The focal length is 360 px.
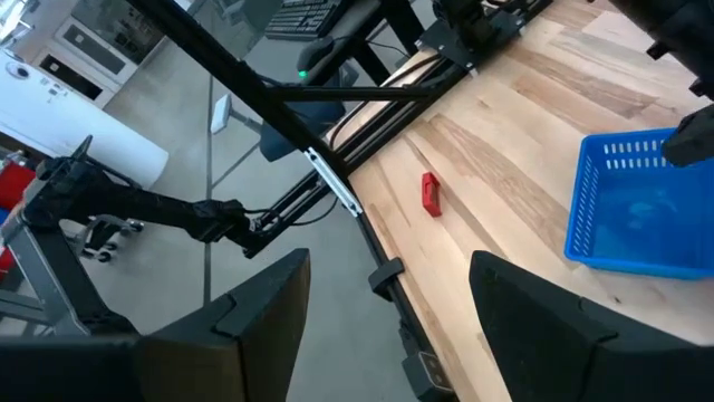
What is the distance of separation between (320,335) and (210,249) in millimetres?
1466

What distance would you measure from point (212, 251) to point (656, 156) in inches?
108.93

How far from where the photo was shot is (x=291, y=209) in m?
0.784

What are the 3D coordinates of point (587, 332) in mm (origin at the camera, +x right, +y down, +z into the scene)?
(39, 22, 61)

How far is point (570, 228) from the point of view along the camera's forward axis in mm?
370

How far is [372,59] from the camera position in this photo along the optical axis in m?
1.551

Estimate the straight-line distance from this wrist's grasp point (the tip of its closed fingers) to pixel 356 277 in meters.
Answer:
1.644

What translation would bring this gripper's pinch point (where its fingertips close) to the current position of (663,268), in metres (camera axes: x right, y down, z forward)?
(0.256, 0.038, 0.202)

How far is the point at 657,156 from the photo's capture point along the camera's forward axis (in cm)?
38.8

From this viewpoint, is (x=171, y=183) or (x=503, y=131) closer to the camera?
(x=503, y=131)

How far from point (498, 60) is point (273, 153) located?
52.88 inches

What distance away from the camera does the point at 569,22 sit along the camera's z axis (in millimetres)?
590

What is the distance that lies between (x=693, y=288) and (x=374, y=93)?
503 mm

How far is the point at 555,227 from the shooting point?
440mm

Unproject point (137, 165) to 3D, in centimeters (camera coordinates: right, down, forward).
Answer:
(-252.3, -43.1, 412.0)

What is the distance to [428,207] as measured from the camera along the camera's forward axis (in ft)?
1.764

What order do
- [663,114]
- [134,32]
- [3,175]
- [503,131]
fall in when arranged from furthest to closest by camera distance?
[134,32]
[3,175]
[503,131]
[663,114]

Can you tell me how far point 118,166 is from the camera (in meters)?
4.026

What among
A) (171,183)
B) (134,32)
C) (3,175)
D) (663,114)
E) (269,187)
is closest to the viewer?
(663,114)

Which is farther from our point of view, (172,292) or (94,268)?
(94,268)

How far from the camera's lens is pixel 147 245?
11.718ft

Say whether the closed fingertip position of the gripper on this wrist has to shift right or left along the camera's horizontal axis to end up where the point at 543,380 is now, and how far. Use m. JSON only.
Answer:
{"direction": "right", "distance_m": 0.026}

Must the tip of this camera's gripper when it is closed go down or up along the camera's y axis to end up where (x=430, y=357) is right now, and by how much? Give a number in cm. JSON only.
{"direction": "down", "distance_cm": 16.1}

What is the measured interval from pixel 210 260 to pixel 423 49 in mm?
2369

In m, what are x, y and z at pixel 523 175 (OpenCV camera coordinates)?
(0.231, -0.038, 0.501)

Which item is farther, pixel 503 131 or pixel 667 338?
pixel 503 131

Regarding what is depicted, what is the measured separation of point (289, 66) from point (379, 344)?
1094 mm
